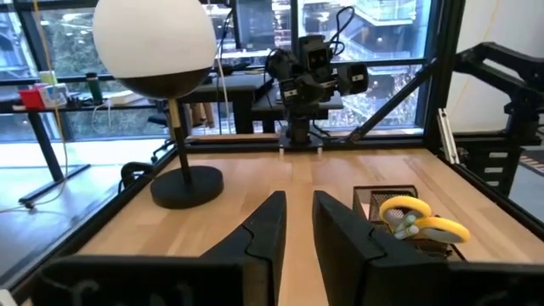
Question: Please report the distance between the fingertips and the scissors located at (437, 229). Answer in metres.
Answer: 0.205 m

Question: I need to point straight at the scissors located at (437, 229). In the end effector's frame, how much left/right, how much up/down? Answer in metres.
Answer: right 0.139 m, down 0.093 m

